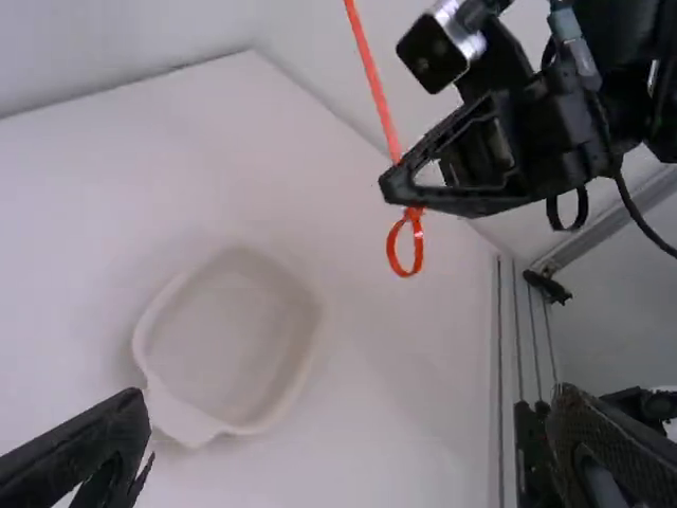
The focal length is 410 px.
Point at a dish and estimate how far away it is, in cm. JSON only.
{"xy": [143, 339], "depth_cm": 32.0}
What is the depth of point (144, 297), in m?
0.386
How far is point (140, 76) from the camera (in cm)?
60.3
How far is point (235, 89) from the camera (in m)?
0.716
